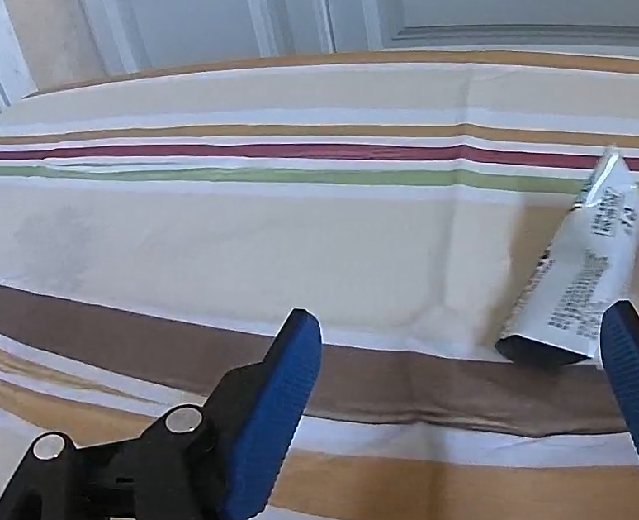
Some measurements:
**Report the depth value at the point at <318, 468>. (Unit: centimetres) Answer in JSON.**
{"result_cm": 16}

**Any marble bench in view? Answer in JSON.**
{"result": false}

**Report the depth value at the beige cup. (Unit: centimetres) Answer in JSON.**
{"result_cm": null}

